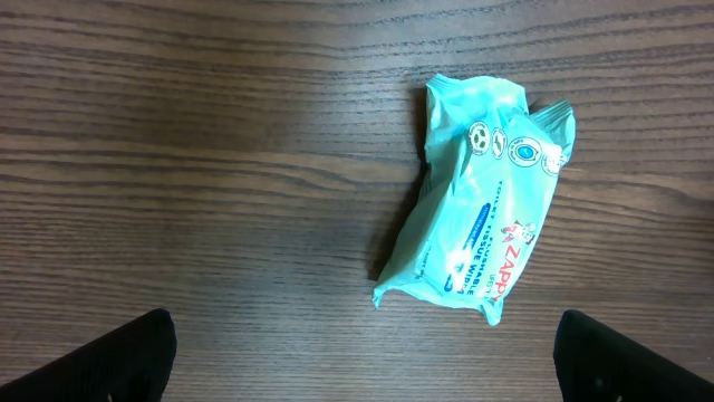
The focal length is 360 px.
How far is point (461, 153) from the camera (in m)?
0.159
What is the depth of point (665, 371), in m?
0.064
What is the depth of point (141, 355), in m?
0.082
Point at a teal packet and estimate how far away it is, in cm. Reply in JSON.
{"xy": [499, 150], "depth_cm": 15.9}
